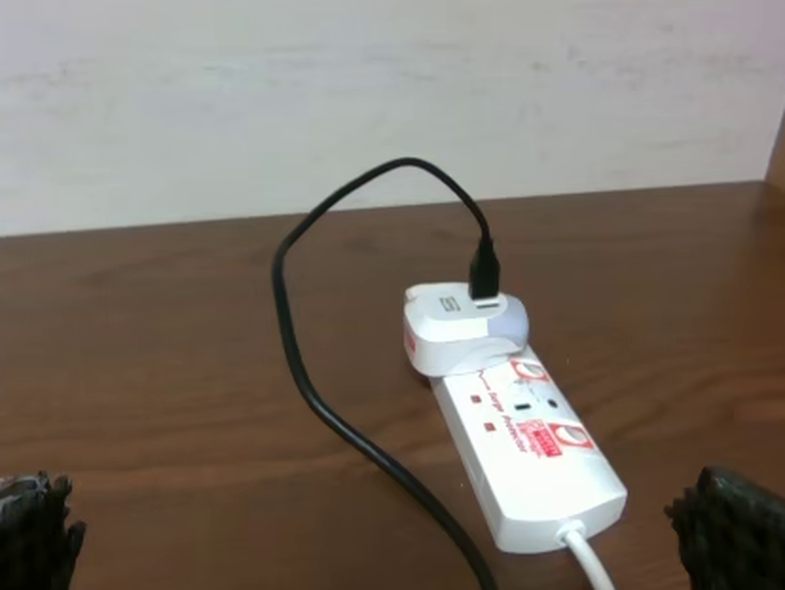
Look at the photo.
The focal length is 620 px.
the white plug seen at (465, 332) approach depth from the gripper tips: 9.2 inches
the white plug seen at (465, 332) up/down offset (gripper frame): 3.2 inches down
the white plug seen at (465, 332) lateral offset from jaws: 2.1 inches right
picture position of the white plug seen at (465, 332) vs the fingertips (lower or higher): higher
